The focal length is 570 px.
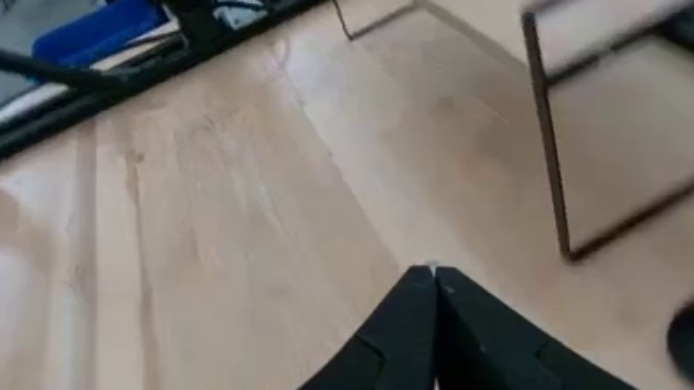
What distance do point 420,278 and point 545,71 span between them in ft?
0.676

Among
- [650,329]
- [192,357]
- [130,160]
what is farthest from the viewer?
[130,160]

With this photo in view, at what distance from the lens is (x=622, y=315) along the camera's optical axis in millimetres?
330

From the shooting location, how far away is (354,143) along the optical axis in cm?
53.2

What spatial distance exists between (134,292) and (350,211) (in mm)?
196

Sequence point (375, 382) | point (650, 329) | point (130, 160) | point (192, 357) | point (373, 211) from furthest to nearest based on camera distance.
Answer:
point (130, 160)
point (373, 211)
point (192, 357)
point (650, 329)
point (375, 382)

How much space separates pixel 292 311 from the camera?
1.367 feet

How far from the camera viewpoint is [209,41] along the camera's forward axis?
0.762 meters

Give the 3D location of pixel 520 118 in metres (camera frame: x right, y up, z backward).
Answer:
(0.150, 0.066, -0.481)

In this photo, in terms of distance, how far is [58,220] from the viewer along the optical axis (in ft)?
1.997

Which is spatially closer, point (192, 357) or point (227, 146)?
point (192, 357)

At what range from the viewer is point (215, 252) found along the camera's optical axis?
491 mm

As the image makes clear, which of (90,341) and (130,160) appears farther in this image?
(130,160)

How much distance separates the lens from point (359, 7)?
73.2cm

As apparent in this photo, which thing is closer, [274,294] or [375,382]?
[375,382]

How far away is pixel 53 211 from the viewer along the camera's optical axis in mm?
627

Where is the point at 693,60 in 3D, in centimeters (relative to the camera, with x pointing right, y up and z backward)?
(28.9, 11.2, -45.7)

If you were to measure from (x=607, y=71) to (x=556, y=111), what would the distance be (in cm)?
6.5

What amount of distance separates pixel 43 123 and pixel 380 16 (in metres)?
0.460

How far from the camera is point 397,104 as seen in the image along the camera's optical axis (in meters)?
0.554

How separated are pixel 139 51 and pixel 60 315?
0.453 metres

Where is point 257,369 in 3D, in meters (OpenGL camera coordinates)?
(-0.061, -0.119, -0.391)
